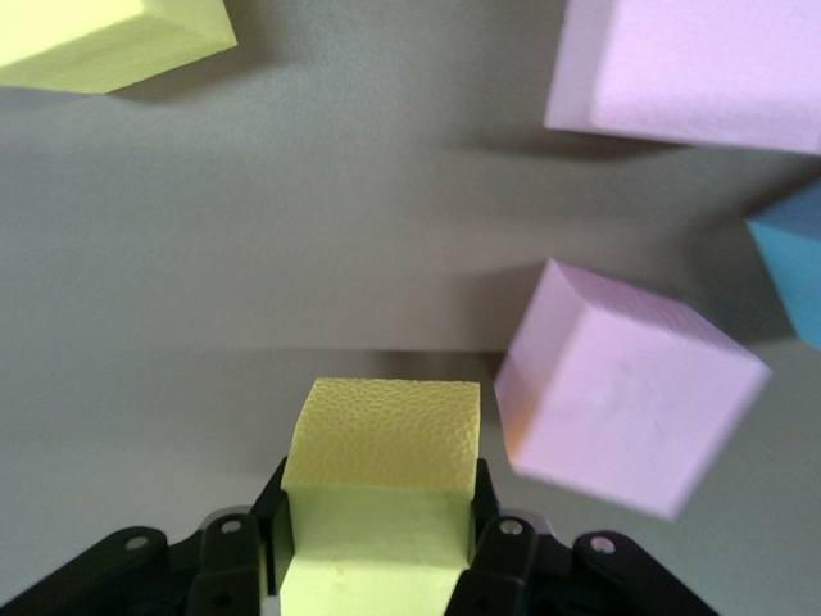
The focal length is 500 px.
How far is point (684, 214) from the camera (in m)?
0.198
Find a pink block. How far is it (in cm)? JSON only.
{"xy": [622, 392], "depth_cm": 16.0}
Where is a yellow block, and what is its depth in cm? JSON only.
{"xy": [380, 471], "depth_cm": 13.6}
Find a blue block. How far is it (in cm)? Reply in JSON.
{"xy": [785, 230], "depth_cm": 17.4}
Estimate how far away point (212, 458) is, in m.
0.257
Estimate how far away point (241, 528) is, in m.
0.115
